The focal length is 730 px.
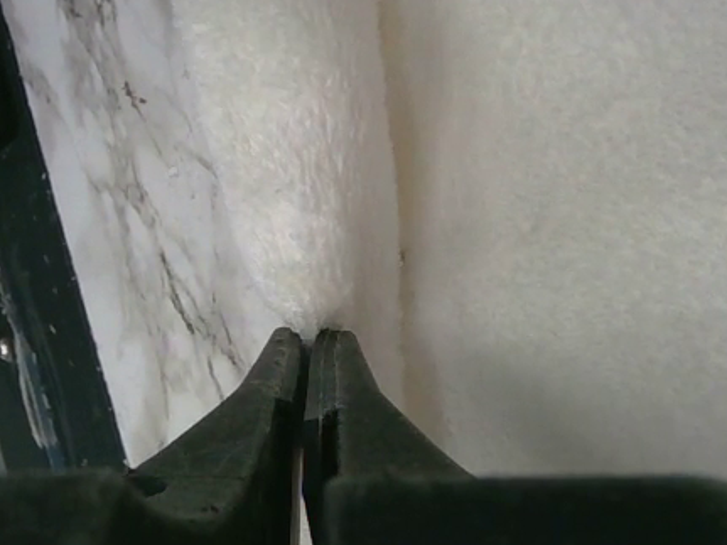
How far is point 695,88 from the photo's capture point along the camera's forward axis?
0.130 meters

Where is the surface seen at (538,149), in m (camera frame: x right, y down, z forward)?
(0.036, -0.026, 0.152)

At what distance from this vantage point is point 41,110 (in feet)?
0.972

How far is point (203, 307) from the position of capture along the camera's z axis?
242 millimetres

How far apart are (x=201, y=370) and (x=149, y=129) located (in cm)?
8.4

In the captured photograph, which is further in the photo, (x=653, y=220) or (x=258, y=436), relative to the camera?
(x=653, y=220)

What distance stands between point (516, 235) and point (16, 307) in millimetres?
270

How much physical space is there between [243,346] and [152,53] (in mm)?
101

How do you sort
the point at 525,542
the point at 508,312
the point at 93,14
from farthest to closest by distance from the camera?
the point at 93,14, the point at 508,312, the point at 525,542

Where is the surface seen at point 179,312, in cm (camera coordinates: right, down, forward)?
(-6.3, 1.4, 25.1)

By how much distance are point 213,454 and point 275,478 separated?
0.011 m

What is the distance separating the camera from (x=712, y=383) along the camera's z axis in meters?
0.135

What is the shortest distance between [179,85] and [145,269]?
69 millimetres

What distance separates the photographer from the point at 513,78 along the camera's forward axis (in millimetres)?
152

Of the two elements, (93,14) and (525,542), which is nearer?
(525,542)

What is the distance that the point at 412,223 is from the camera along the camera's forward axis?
0.177m

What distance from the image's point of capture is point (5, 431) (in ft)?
1.219

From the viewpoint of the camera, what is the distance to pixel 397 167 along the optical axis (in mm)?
176

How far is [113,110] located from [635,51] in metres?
0.187

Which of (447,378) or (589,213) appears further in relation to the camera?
(447,378)

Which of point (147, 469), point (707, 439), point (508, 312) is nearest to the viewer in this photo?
point (147, 469)

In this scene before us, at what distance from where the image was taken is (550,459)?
6.33 inches

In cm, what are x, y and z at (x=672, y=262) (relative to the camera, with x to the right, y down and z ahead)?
(5.7, -0.2, 13.7)
